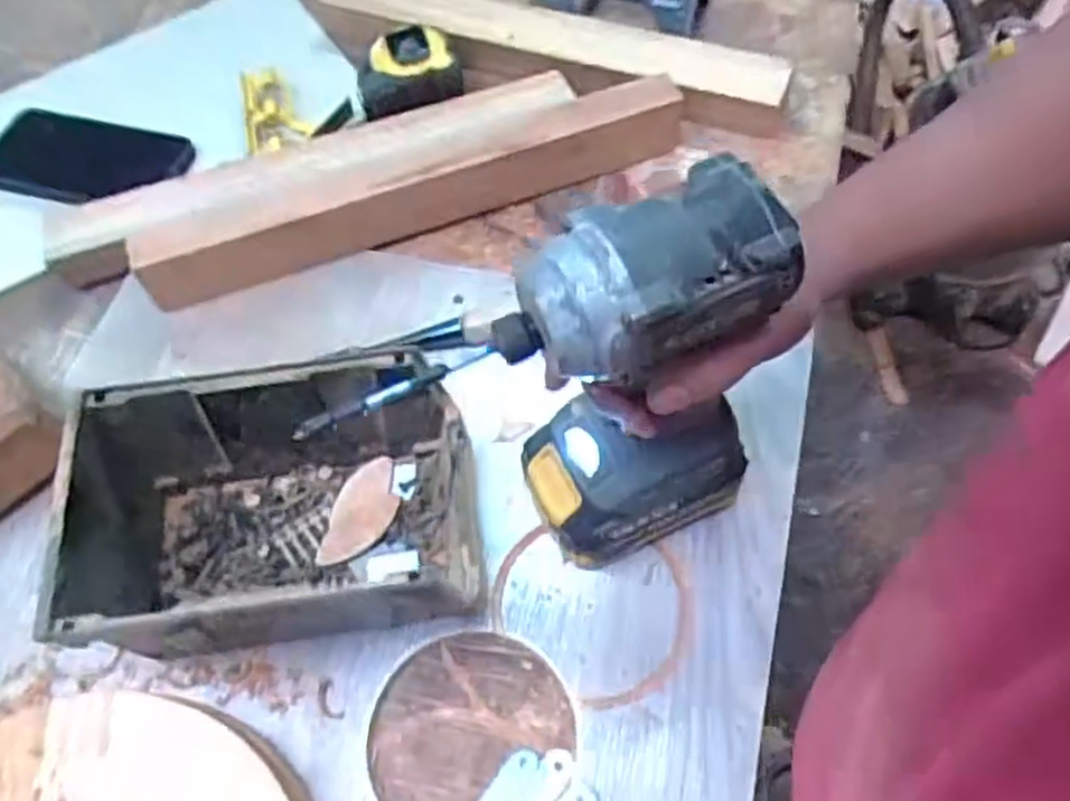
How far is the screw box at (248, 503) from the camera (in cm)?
46.0
